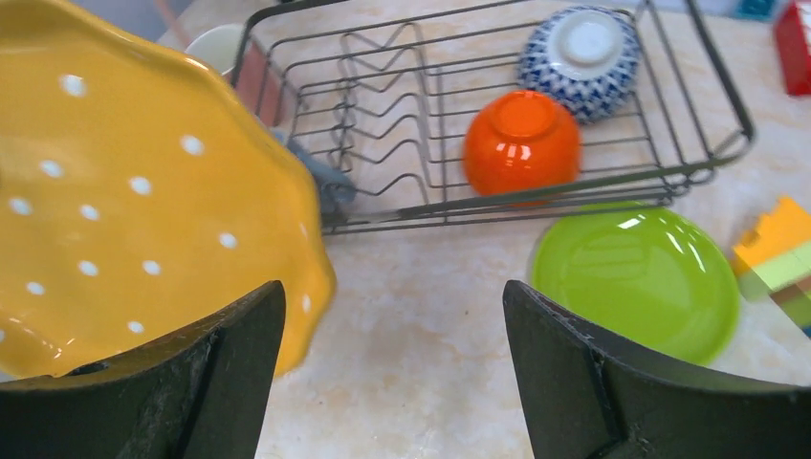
Would panning the wrist camera slightly right bring the lime green plate at (632, 268) nearer the image centre?
A: yes
B: no
Answer: A: yes
Would the lime green plate at (632, 268) be left of centre in a horizontally flipped copy of this image?
A: yes
B: no
Answer: A: yes
